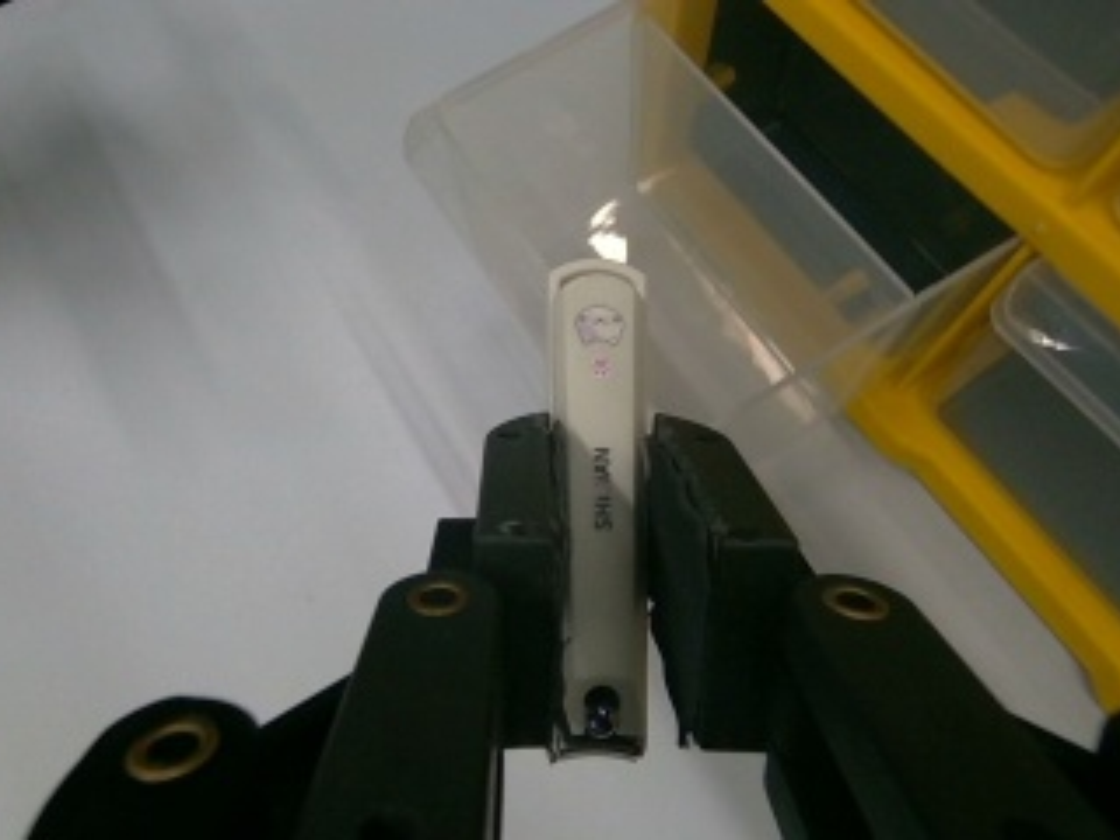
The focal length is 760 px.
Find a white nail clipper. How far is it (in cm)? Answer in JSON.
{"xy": [593, 285], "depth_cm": 9.5}
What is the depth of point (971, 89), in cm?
16.8
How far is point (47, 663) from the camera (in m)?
0.258
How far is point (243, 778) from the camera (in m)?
0.053
